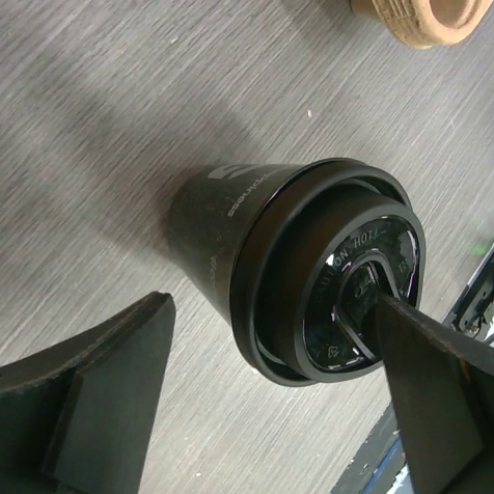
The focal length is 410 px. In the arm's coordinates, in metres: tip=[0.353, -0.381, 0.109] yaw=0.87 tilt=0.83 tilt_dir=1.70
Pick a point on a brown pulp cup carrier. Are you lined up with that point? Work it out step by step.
Brown pulp cup carrier: pixel (421, 23)
Going straight down, the gripper lands at: (274, 301)
Gap right in the image ≈ 0.107 m
Gap up in the image ≈ 0.110 m
Image right, in the arm's axes = (cos(yaw), sin(yaw)) = (cos(0.87), sin(0.87)) = (0.645, 0.764)
Image up, in the arm's axes = (-sin(yaw), cos(yaw)) = (-0.764, 0.645)
Move = gap right × image right + gap up × image up = 0.107 × (0.645, 0.764) + 0.110 × (-0.764, 0.645) = (-0.015, 0.153) m
Goal = tip + move = (0.353, -0.381) + (-0.015, 0.153) = (0.338, -0.228) m
Distance to move = √((-0.015)² + 0.153²) = 0.154 m
Lined up (within 0.02 m)? 0.154 ≥ 0.02, so no
